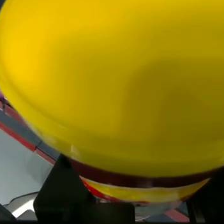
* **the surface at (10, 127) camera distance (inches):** 49.4
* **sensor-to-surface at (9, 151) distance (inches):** 49.1
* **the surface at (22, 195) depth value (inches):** 45.3
